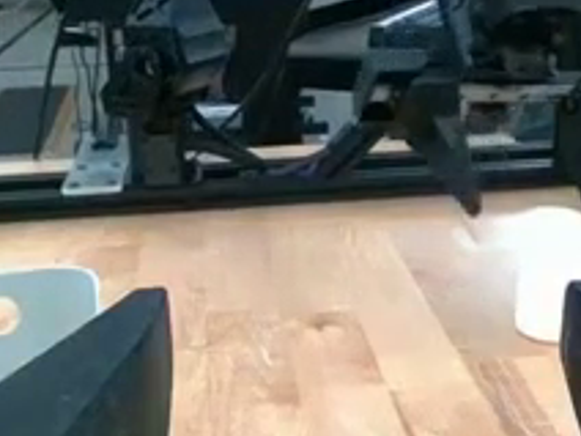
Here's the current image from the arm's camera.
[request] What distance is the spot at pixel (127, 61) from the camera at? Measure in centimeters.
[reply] about 70.2 centimeters
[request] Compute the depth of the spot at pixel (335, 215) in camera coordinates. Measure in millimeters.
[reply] about 710 millimeters
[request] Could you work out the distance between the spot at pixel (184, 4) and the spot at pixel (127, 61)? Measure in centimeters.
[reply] about 6.6 centimeters
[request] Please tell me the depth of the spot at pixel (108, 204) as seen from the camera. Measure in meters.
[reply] about 0.720 meters
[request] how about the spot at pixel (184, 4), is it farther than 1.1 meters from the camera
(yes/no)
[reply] no
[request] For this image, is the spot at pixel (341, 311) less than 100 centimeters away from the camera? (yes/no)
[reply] yes
